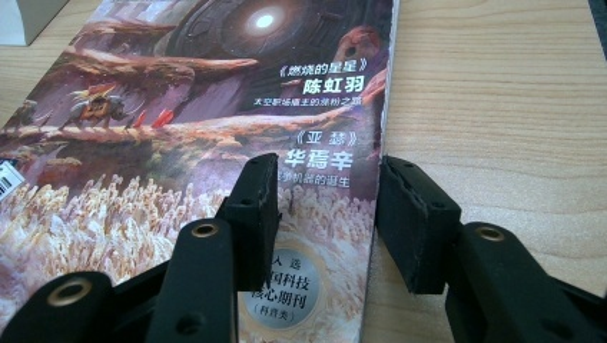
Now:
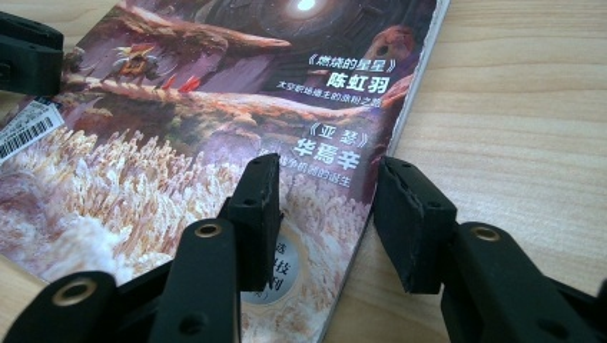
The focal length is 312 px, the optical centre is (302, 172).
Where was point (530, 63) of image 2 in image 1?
hidden
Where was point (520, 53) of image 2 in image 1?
hidden
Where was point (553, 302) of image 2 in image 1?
on the gripper
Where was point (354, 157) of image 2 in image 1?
moved
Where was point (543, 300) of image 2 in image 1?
on the gripper
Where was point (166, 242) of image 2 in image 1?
out of view
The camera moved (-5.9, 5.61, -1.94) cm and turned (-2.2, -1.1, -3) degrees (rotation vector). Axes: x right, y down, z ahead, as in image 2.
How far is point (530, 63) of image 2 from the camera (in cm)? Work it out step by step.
Match in image 1: hidden, so can't triangulate
Depth by eye ~ 12.9 cm
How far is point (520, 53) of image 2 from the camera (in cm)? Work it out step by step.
Match in image 1: hidden, so can't triangulate
Depth by eye ~ 13.2 cm
